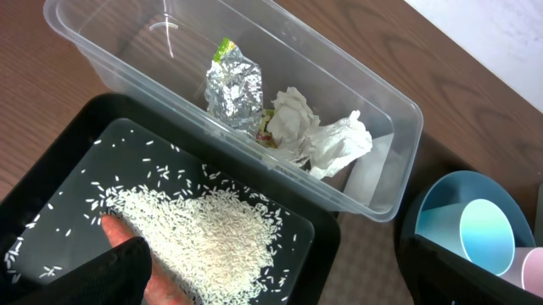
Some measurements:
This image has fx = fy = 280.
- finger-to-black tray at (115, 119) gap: 24.3 cm
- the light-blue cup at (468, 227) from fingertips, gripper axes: right by 22.5 cm, down by 14.3 cm and forward by 17.4 cm
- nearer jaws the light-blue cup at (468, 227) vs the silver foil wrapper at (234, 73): the silver foil wrapper
